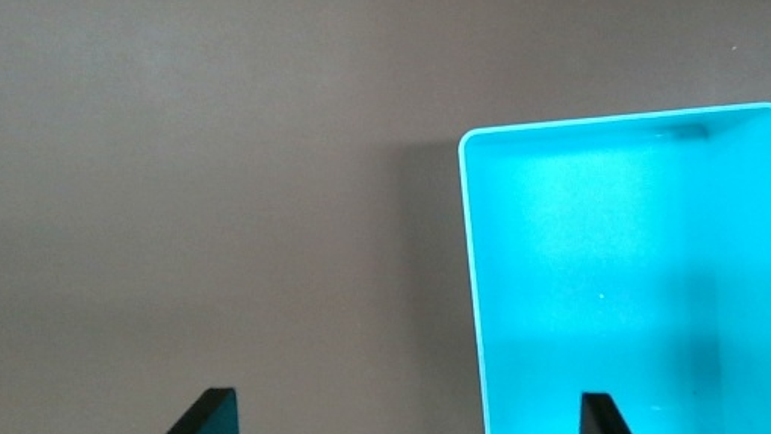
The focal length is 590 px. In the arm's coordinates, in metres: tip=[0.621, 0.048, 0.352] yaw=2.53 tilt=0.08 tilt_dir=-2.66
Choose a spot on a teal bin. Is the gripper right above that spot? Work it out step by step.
Teal bin: pixel (628, 235)
Going straight down, the gripper lands at: (421, 244)
Error right in the image ≈ 0.185 m
Error up in the image ≈ 0.005 m
Image right, in the arm's axes = (cos(yaw), sin(yaw)) = (cos(2.53), sin(2.53)) = (-0.819, 0.574)
Image up, in the arm's axes = (-sin(yaw), cos(yaw)) = (-0.574, -0.819)
Move = error right × image right + error up × image up = 0.185 × (-0.819, 0.574) + 0.005 × (-0.574, -0.819) = (-0.154, 0.102) m
Target = tip + move = (0.621, 0.048) + (-0.154, 0.102) = (0.467, 0.150) m
Length of the move = √((-0.154)² + 0.102²) = 0.185 m
Lined up (within 0.02 m)? 0.185 ≥ 0.02, so no
